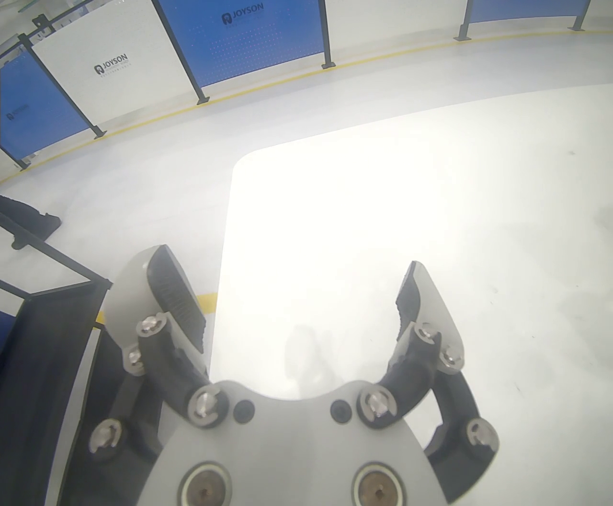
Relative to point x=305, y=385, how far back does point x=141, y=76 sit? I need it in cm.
Approx. 210.6 cm.

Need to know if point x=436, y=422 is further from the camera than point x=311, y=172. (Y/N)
N.

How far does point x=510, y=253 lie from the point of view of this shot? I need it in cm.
Approx. 24.3 cm.

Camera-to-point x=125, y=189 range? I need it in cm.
Approx. 187.4 cm.

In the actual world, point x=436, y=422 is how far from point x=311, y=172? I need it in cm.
Approx. 35.3 cm.

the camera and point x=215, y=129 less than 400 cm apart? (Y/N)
Y.

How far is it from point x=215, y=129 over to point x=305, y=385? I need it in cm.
Approx. 239.6 cm.

